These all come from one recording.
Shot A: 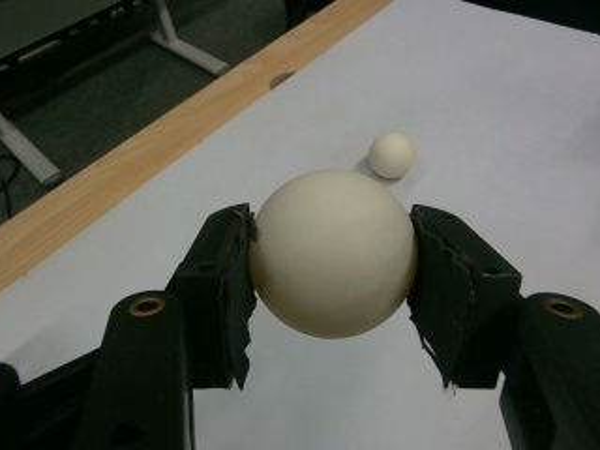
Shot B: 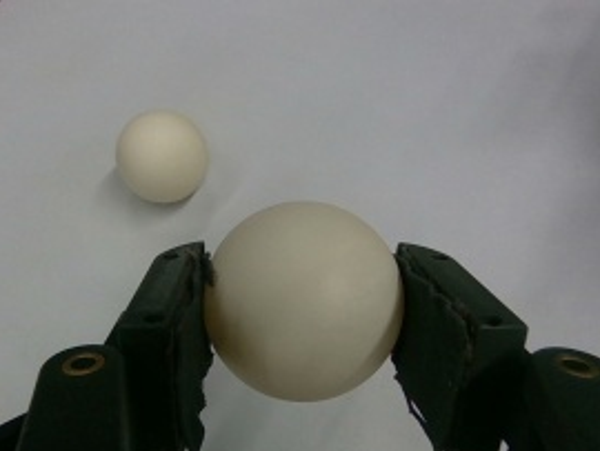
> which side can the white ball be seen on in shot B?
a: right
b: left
b: left
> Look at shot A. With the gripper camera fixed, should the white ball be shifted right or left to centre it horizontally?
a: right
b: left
b: left
